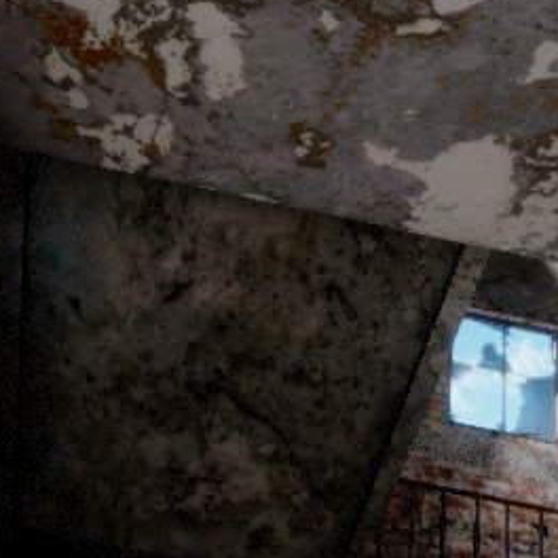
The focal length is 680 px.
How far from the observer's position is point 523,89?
2389 mm

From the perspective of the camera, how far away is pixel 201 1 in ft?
7.37

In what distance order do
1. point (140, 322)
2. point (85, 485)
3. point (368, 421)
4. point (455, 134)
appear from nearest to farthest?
point (455, 134), point (140, 322), point (368, 421), point (85, 485)

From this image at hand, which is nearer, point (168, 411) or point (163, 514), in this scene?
point (168, 411)

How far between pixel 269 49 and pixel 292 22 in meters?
0.15

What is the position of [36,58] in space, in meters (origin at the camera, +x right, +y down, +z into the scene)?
(-0.94, -0.85, 2.60)

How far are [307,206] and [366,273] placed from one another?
52 cm

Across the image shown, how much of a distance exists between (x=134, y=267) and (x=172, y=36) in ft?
4.66

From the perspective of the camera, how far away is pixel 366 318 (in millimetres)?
3605

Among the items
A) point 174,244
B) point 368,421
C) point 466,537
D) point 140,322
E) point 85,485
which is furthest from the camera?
point 466,537

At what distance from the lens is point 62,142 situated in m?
3.06

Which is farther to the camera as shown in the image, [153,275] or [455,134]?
[153,275]

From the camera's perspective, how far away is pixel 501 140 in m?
2.63

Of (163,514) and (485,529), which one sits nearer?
(163,514)

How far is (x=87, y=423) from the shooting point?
400cm

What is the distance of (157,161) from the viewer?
3081 mm

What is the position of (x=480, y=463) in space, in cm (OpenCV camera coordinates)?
(206, 190, 699)

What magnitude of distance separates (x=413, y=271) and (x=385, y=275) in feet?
0.46

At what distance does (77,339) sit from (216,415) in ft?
3.00

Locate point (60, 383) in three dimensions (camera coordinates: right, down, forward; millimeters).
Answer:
(-1277, 611, 3877)

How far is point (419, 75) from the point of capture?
240 centimetres

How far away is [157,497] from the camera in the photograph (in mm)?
4261

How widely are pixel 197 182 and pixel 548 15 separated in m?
1.65
